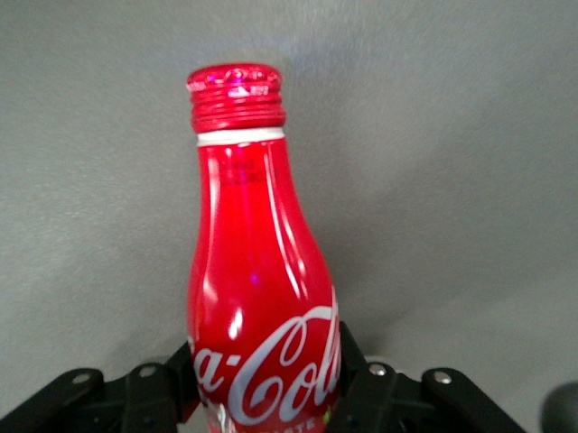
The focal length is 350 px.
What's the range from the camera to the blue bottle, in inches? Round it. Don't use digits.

not in this picture

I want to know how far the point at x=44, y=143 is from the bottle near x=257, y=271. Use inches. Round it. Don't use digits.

four inches

